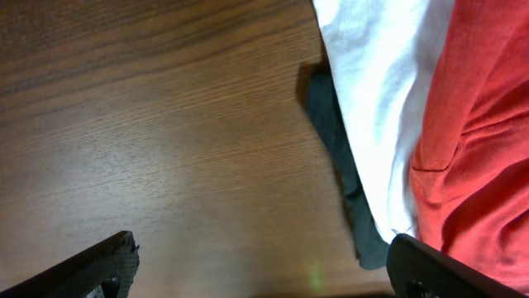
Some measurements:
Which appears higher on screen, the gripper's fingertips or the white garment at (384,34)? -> In the image, the white garment at (384,34) appears higher than the gripper's fingertips.
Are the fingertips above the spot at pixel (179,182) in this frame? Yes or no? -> No.
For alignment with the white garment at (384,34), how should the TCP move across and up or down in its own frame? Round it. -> 6 centimeters right and 7 centimeters up to line up with the white garment.
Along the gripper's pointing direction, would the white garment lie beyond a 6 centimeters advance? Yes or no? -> yes
